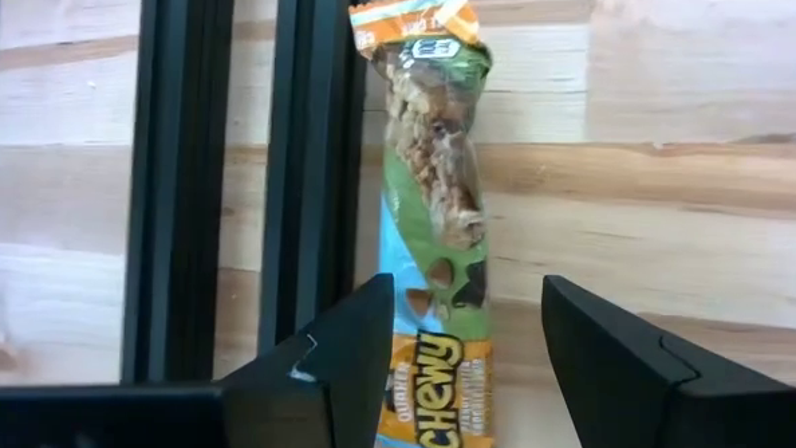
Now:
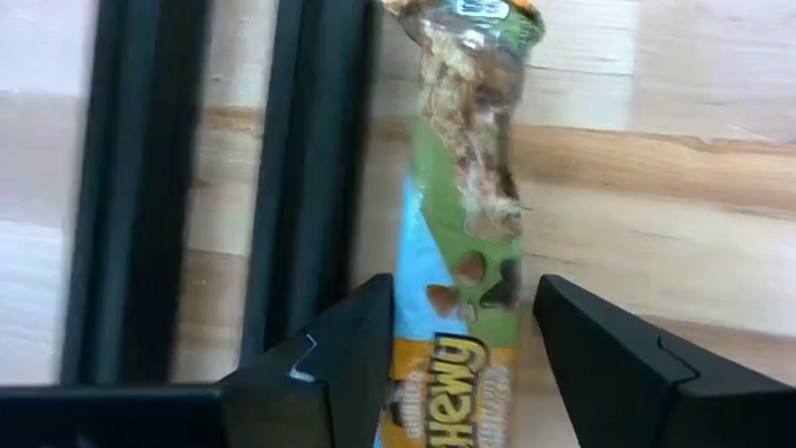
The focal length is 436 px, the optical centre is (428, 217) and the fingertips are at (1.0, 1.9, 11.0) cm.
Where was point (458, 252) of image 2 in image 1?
[430, 260]
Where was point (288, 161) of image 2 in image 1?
[290, 189]
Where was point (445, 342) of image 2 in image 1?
[425, 339]
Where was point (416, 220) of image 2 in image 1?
[392, 233]
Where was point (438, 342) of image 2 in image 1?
[420, 339]
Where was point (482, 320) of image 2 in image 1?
[454, 318]
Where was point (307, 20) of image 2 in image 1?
[299, 67]
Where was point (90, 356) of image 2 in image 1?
[145, 360]
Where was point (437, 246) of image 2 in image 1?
[411, 255]
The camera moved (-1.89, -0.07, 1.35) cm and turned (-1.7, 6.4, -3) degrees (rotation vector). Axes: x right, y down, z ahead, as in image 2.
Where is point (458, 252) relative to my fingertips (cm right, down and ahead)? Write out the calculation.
Match in image 1: (430, 260)
Lens distortion: small
Without the rotation = (430, 260) rotated by (1.7, -6.4, 3) degrees = (379, 246)
Disparity in x = 379 - 458 = -79 px
Pixels from centre = 379 - 428 = -49 px
Depth = (focal length · move right - pixels from centre · move ahead) / disparity = (436 · (-1.89) - (-49) · 1.35) / (-79) = (-824.04 - (-66.15)) / (-79) = -757.89 / (-79) = 9.6 cm
Right of the camera = (x - centre x) · depth / focal length = (458 - 428) · 9.6 / 436 = 0.7 cm
Down from the camera = (y - centre y) · depth / focal length = (252 - 217) · 9.6 / 436 = 0.8 cm
Offset = (right, down, depth) - fingertips = (0.7, 0.8, 9.6) - (1.0, 1.9, 11.0) = (-0.3, -1.1, -1.4) cm
Is that point where the fingertips would close? maybe
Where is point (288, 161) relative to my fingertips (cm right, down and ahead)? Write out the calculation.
Match in image 1: (290, 189)
Lens distortion: small
Without the rotation = (290, 189) rotated by (1.7, -6.4, 3) degrees = (236, 166)
Disparity in x = 236 - 288 = -52 px
Pixels from centre = 236 - 428 = -192 px
Depth = (focal length · move right - pixels from centre · move ahead) / disparity = (436 · (-1.89) - (-192) · 1.35) / (-52) = (-824.04 - (-259.2)) / (-52) = -564.84 / (-52) = 10.9 cm
Right of the camera = (x - centre x) · depth / focal length = (288 - 428) · 10.9 / 436 = -3.5 cm
Down from the camera = (y - centre y) · depth / focal length = (161 - 217) · 10.9 / 436 = -1.4 cm
Offset = (right, down, depth) - fingertips = (-3.5, -1.4, 10.9) - (1.0, 1.9, 11.0) = (-4.5, -3.3, -0.1) cm
Is that point where the fingertips would close? no
